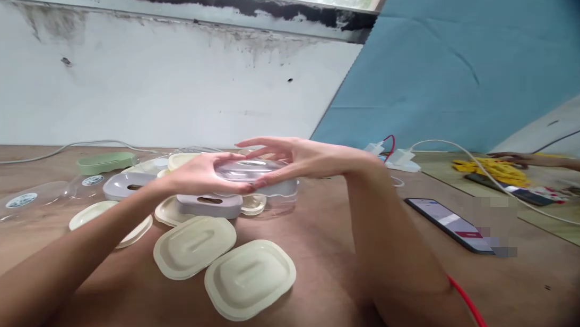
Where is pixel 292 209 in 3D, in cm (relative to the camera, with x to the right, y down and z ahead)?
(0.4, 13.9, 41.2)

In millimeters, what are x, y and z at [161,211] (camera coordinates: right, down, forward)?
(-246, 129, 269)

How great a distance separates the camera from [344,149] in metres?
0.231

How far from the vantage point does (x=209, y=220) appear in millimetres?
276

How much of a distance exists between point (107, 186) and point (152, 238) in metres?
0.171

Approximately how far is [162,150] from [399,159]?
798 mm

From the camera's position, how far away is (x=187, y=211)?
269mm

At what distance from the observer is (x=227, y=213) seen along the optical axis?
0.968ft

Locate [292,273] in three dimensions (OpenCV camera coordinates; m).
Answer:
(0.002, 0.219, 0.270)

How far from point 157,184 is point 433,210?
630 mm

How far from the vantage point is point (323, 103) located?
622 mm

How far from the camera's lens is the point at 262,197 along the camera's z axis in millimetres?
377

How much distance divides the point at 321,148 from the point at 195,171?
16.6cm

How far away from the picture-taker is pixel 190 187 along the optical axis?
185 mm

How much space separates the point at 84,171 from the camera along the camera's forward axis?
261 millimetres

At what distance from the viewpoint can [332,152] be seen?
0.227 m
